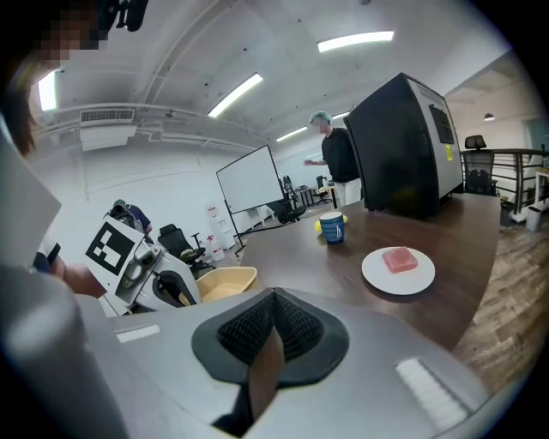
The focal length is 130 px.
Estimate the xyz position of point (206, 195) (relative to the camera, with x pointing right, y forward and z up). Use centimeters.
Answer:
(-177.7, 309.4, 67.9)

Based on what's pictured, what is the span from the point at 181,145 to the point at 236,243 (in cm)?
297.5

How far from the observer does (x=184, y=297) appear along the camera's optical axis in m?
0.176

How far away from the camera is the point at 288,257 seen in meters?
0.430

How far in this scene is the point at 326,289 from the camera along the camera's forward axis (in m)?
0.247

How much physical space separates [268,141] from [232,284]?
596.3 centimetres

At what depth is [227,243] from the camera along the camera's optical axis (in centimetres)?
318.0

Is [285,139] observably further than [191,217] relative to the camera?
Yes

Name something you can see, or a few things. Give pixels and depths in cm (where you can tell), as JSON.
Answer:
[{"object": "container", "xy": [226, 280], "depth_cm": 27.0}, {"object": "person", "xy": [339, 154]}]

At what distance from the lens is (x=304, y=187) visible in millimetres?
4734

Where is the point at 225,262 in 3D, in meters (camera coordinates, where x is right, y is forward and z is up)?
(-1.000, 2.449, -0.821)

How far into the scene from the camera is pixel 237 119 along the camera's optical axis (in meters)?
3.454

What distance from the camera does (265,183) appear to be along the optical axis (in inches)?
81.99

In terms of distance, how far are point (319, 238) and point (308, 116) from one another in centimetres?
550.8

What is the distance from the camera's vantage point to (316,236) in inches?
20.51

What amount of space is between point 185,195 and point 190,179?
461 millimetres

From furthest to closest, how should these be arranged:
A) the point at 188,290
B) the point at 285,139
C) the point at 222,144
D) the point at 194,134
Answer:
the point at 285,139 > the point at 222,144 > the point at 194,134 > the point at 188,290

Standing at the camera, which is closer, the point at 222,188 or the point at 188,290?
the point at 188,290
